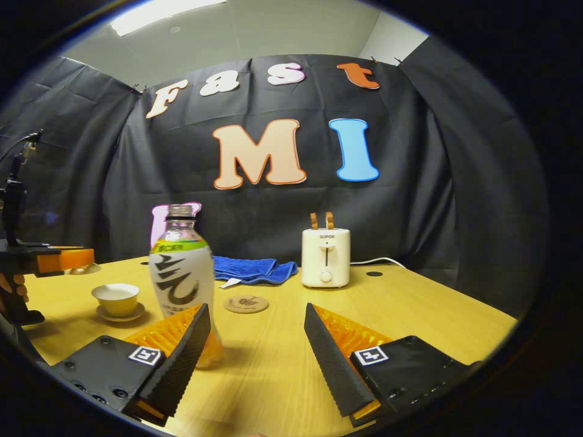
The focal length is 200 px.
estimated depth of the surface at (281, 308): 0.372 metres
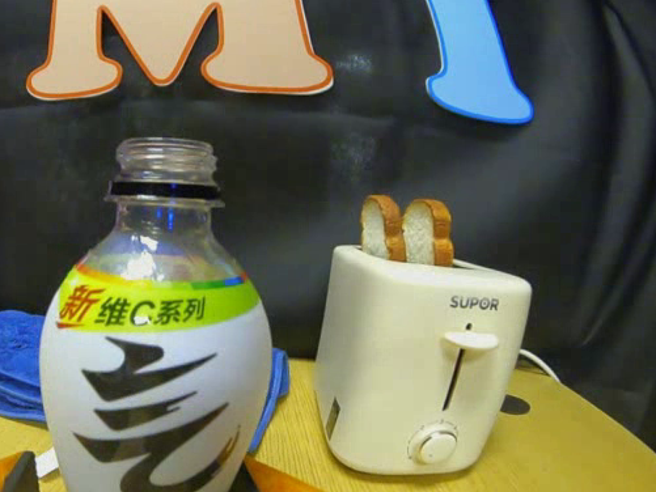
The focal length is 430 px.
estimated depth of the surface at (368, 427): 0.275 metres
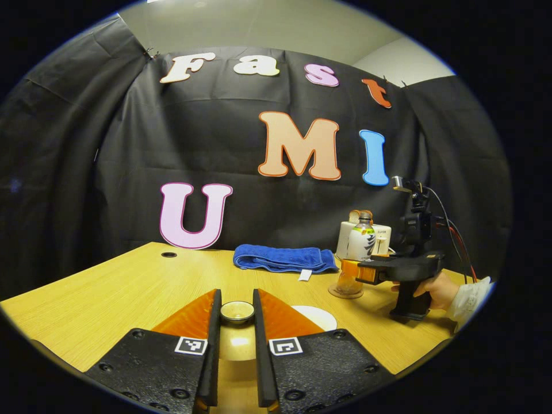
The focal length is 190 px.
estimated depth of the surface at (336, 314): 0.277 metres
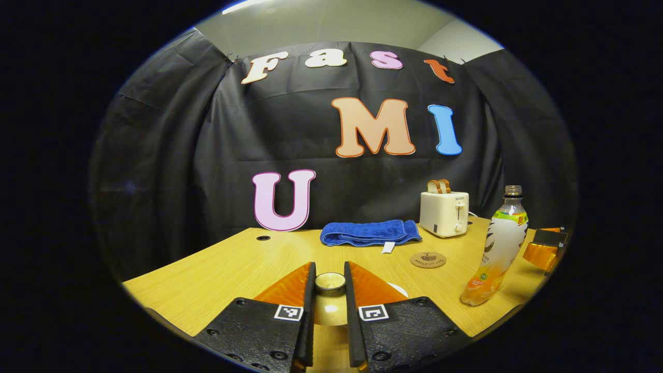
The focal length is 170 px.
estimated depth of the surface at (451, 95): 0.568 metres
